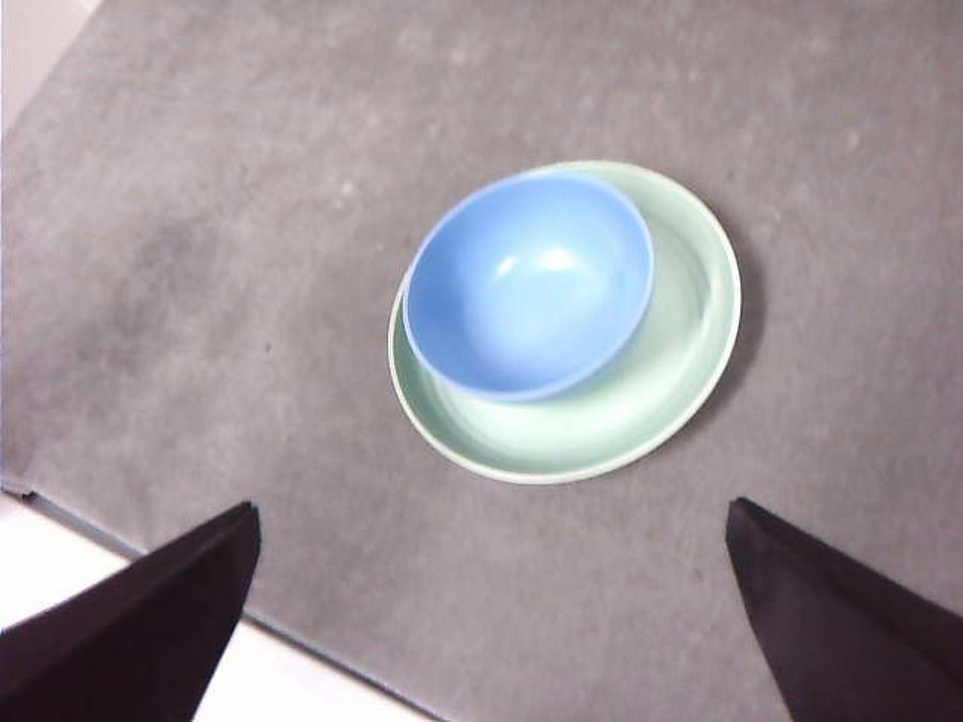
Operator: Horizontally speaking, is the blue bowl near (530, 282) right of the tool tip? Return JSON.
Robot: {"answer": true}
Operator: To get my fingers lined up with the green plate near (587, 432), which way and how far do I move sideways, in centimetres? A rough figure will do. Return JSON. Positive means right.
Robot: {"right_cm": 5}
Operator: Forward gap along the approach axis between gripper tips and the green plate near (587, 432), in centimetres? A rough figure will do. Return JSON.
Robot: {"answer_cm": 22}
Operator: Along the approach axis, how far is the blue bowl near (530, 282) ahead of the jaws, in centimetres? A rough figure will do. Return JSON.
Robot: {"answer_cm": 30}
